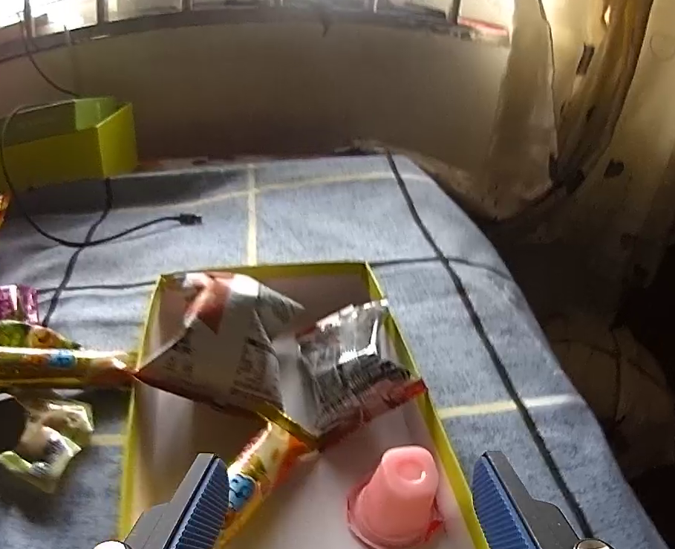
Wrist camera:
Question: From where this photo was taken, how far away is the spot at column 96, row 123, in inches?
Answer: 19.2

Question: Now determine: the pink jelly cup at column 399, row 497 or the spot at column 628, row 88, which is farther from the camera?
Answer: spot at column 628, row 88

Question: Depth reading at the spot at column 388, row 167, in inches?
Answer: 20.4

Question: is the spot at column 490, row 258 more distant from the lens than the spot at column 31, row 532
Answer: yes

